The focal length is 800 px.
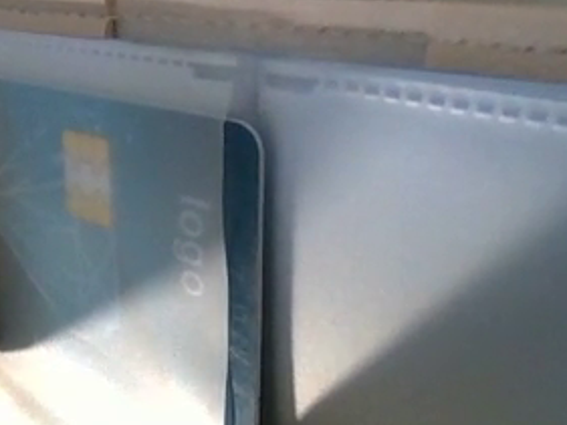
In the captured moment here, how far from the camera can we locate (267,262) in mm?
94

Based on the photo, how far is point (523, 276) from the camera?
0.248 ft

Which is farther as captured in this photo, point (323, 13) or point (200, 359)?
point (200, 359)

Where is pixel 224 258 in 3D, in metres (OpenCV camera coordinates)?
(-0.007, 0.006, 0.097)

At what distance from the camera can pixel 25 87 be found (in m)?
0.113

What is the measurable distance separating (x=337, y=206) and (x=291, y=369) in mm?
23

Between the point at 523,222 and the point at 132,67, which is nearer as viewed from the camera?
the point at 523,222

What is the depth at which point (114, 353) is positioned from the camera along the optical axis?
115 millimetres

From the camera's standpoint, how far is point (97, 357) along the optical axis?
4.64 inches

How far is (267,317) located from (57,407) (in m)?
0.049

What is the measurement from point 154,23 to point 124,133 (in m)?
0.015

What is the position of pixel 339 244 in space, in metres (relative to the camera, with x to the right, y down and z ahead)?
(0.006, 0.004, 0.087)

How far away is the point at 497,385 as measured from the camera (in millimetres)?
80

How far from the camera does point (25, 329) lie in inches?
4.99

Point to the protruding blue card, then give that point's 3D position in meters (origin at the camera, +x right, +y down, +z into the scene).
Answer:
(118, 252), at (-0.023, 0.006, 0.110)

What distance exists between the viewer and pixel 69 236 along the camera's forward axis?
0.115 meters

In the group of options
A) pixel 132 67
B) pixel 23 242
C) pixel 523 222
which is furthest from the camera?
pixel 23 242
